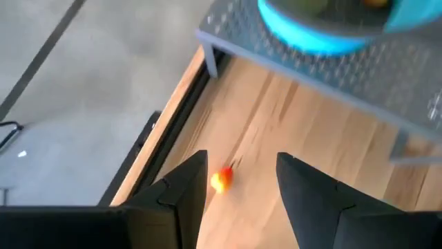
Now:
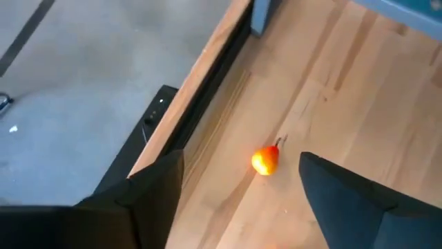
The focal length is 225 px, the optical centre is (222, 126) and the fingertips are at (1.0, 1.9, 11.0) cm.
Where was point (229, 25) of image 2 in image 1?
[192, 73]
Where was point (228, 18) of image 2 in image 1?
[191, 68]
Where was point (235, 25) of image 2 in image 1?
[195, 74]
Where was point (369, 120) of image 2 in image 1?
[307, 143]
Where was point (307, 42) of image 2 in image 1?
[255, 83]
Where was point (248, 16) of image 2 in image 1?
[205, 67]
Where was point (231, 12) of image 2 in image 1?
[193, 64]
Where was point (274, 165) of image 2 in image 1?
[228, 184]
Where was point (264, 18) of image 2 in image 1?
[215, 70]
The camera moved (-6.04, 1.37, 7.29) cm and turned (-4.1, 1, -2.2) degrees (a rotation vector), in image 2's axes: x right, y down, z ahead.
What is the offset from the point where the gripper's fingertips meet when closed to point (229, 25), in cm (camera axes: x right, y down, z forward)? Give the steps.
Same point in image 1: (192, 73)
Lens distortion: small
With the camera's turn undone = (192, 73) rotated by (4.1, -1, 2.2) degrees = (190, 54)
Parallax in x = 190 − 229 = -39 px
Pixels from centre = 190 − 222 = -32 px
Depth = (focal length × move right − pixels from centre × move ahead) ÷ parallax = (225 × (-6.04) − (-32) × 7.29) ÷ (-39) = (-1359 − (-233.28)) ÷ (-39) = -1125.72 ÷ (-39) = 28.9 cm
Right of the camera = (x − centre x) × depth ÷ focal length = (229 − 222) × 28.9 ÷ 225 = 0.9 cm
Down from the camera = (y − centre y) × depth ÷ focal length = (25 − 126) × 28.9 ÷ 225 = -13.0 cm
From the fingertips = (right, down, depth) − fingertips = (0.9, -13.0, 28.9) − (1.0, 1.9, 11.0) = (-0.1, -14.9, 17.9) cm
Is that point where the fingertips would close? no
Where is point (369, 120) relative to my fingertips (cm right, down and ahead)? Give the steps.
Same point in image 1: (307, 143)
Lens distortion: small
With the camera's turn undone = (307, 143) rotated by (4.1, -1, 2.2) degrees = (302, 130)
Parallax in x = 302 − 369 = -67 px
Pixels from centre = 302 − 222 = 80 px
Depth = (focal length × move right − pixels from centre × move ahead) ÷ parallax = (225 × (-6.04) − 80 × 7.29) ÷ (-67) = (-1359 − 583.2) ÷ (-67) = -1942.2 ÷ (-67) = 29.0 cm
Right of the camera ≈ 19.2 cm
Down from the camera ≈ -0.8 cm
From the fingertips = (right, down, depth) − fingertips = (19.2, -0.8, 29.0) − (1.0, 1.9, 11.0) = (18.2, -2.7, 18.0) cm
Is that point where the fingertips would close? no
